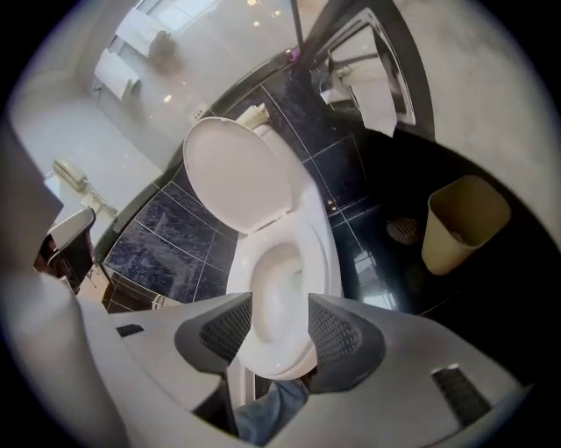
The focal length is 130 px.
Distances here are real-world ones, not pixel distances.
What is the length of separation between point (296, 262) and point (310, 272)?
9.34 inches

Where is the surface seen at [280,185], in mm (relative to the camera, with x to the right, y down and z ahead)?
(-2, -140, 428)

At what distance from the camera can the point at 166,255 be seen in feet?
1.579

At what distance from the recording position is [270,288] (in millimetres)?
504

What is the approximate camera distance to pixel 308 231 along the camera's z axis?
1.236 ft

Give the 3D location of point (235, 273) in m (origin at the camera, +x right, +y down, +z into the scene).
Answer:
(-0.178, 0.176, 0.480)

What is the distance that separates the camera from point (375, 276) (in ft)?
1.687

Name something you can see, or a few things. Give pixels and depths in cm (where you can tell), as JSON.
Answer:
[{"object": "bowl", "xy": [321, 255], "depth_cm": 31.2}, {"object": "lid", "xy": [237, 171], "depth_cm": 41.8}, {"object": "tan waste bin", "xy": [465, 222]}]

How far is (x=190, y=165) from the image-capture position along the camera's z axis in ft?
1.341

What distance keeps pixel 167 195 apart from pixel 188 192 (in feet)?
0.440

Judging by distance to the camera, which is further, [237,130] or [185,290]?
[185,290]

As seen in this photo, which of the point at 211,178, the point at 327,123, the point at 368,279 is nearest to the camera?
the point at 211,178

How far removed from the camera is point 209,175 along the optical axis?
43.2 cm

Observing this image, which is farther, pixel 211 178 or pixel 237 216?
pixel 237 216

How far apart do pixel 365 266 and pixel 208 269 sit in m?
0.805

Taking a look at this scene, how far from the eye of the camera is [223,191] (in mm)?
464

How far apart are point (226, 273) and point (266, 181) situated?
59.1 cm

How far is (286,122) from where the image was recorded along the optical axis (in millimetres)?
479
